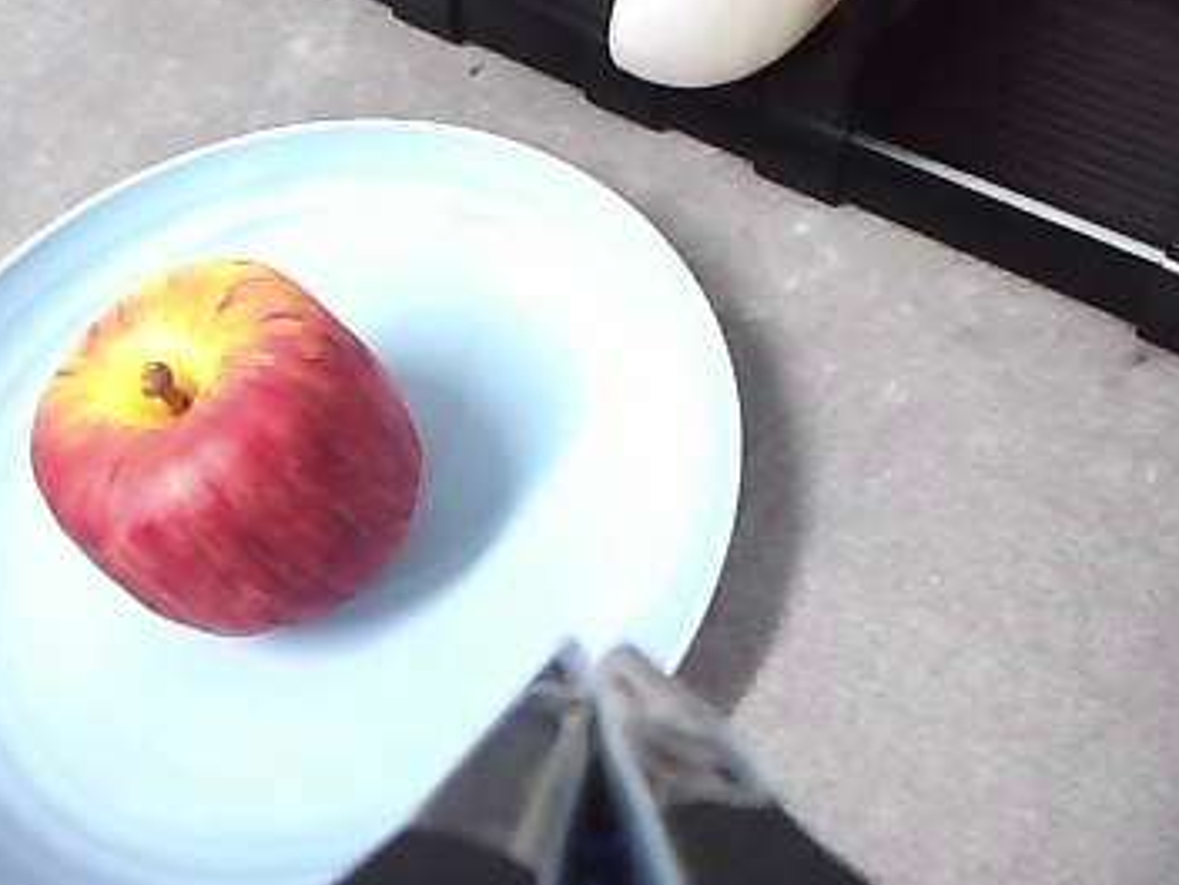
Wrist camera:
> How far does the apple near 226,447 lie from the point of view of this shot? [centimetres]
Depth: 27.6 centimetres.
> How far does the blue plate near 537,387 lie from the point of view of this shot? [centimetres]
Depth: 35.1 centimetres.
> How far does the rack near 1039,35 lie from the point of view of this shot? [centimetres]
Depth: 38.2 centimetres.
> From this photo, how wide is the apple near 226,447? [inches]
3.0 inches wide.
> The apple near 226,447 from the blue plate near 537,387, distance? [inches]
Approximately 3.7 inches.
